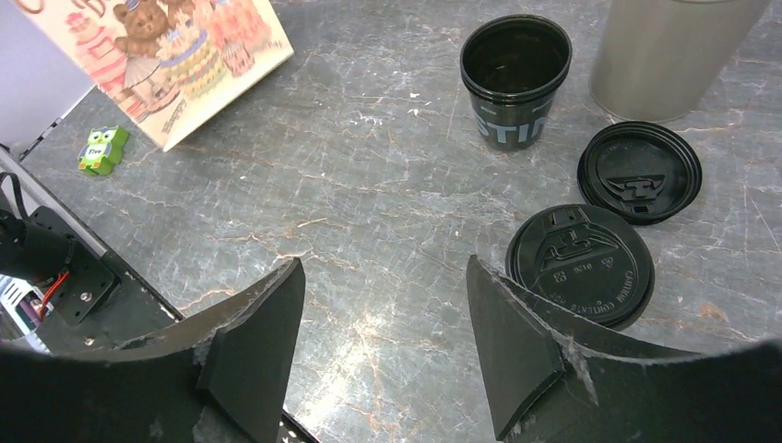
The black lid seen at 639,165 right of the gripper?
yes
How far should I advance the hand so its fingertips are level with the black lid seen at 639,165? Use inches. Number only.
7.0
State the lateral offset of the black cup seen at 516,50 with respect to the gripper tips. Use inches.
4.6 right
what's the forward distance to the black cup seen at 516,50 from the fingertips along the approach axis
Use inches. Number only.
10.5
